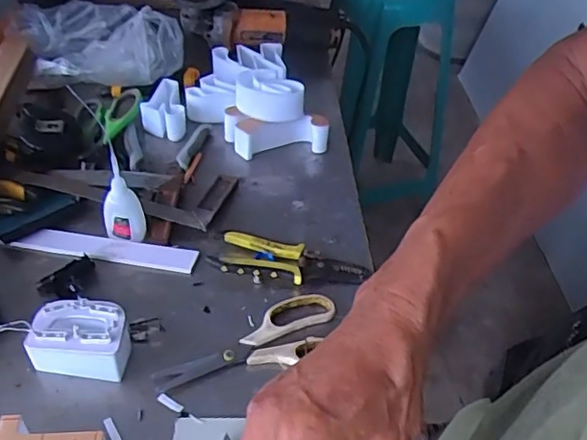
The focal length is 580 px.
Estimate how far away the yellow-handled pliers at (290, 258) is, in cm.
63.0
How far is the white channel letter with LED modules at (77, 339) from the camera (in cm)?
53.5
